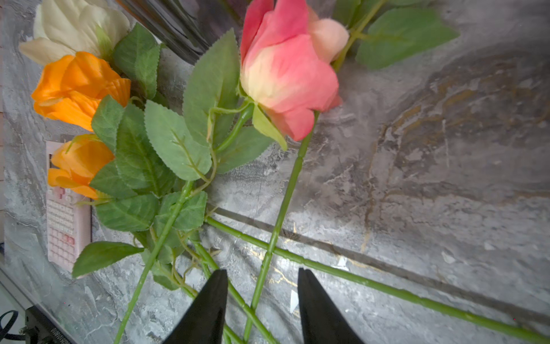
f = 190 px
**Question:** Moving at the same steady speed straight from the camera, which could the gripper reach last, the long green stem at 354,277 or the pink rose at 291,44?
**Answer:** the long green stem

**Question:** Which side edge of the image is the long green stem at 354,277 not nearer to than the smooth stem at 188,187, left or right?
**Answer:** left

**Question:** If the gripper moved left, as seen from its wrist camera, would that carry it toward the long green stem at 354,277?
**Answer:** no

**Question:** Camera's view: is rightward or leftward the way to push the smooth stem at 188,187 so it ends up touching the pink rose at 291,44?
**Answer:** rightward

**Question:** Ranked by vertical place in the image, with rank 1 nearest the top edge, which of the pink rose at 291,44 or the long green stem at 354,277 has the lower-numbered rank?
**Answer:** the pink rose

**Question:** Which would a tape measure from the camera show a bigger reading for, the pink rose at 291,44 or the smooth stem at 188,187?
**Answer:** the smooth stem

